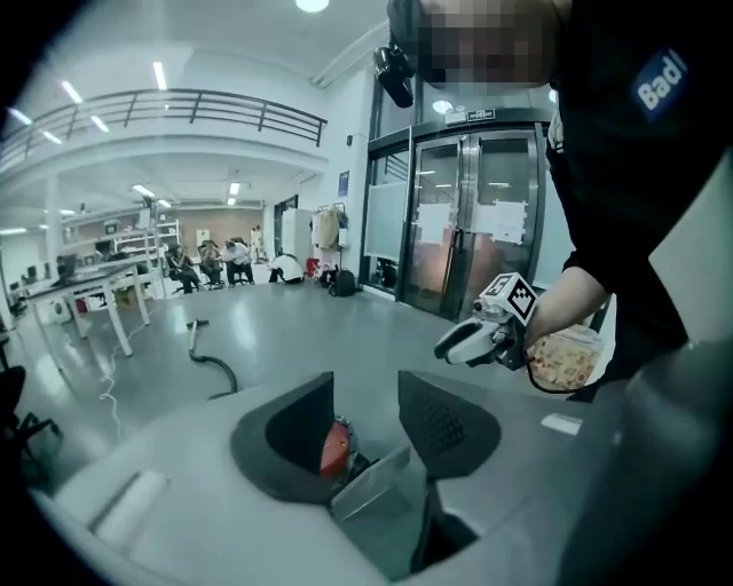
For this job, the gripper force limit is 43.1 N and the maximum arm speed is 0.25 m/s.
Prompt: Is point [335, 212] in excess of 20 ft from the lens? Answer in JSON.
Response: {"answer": false}

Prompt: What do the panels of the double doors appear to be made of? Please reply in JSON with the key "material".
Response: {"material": "glass"}

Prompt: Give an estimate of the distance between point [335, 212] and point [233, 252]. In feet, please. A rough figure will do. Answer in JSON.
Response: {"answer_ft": 8}

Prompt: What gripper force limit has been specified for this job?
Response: The specified gripper force limit is 43.1 N.

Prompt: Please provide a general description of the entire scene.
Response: The photograph shows a bright, spacious indoor workspace with a grey floor, desks on the left and a railed upper level. Several people are gathered in the background, while a person in dark clothing stands close to the camera on the right. Two dark gripper jaws are visible in the foreground.

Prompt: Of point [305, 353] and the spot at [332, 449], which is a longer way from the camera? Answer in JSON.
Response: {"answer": "point [305, 353]"}

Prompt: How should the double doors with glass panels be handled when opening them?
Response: Pull or push gently by the handles.

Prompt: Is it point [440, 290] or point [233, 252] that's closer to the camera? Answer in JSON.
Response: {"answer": "point [440, 290]"}

